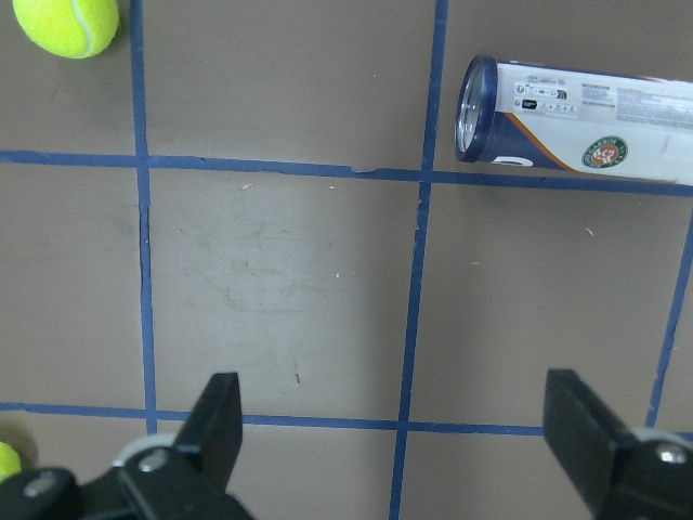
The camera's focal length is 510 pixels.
Q: which is nearer, the surface at (571, 130) or the surface at (48, 68)
A: The surface at (571, 130).
Q: How far into the scene is the surface at (240, 163), counting from the camera? Use mm.
A: 427 millimeters.
Q: Is the surface at (481, 453) at less than 200 millimeters from the camera? True or false?
A: False.
Q: Is the gap between the camera and the surface at (310, 128) smaller than 700 millimeters? True or false?
A: True.
Q: Checking: how far is the surface at (179, 174) from the surface at (481, 453)? Use mm.
A: 384 millimeters.
Q: Camera-to-surface at (179, 174) range? Use mm.
A: 428 millimeters.
Q: Measure the straight-line distance from the surface at (571, 130) to the surface at (310, 128). Use mm.
A: 201 millimeters.
Q: What depth would a depth sensor at the camera report for the surface at (53, 98)? Use mm.
A: 412 millimeters.
